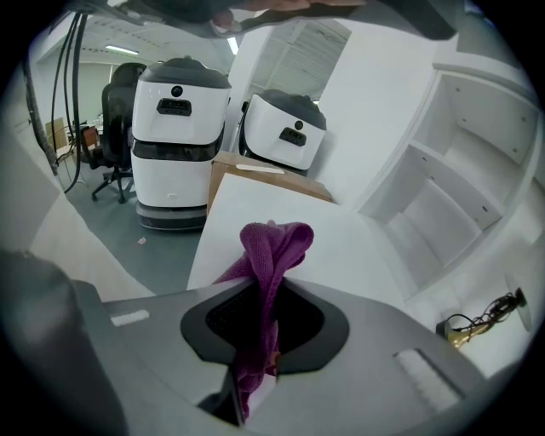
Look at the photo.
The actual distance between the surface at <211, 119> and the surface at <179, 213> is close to 61 cm.
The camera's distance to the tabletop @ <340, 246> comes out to 22 cm.
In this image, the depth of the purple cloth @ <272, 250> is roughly 10 cm.
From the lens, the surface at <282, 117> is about 60 cm away.
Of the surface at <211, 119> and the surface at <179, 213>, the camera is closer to the surface at <211, 119>.
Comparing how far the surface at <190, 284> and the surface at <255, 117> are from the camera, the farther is the surface at <255, 117>.
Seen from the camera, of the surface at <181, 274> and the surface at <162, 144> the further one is the surface at <181, 274>.
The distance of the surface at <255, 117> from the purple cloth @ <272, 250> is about 79 cm.
